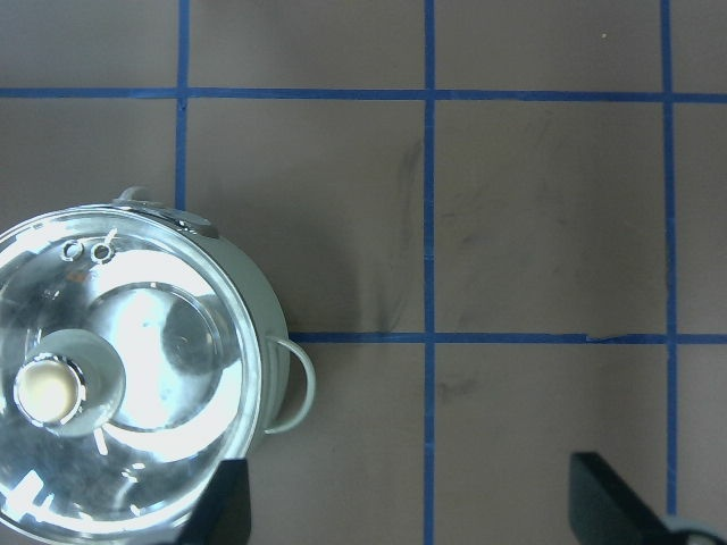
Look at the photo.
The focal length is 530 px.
Prompt: The gripper tips — how far from the lid (inches)? Just the number.
Response: 10.3

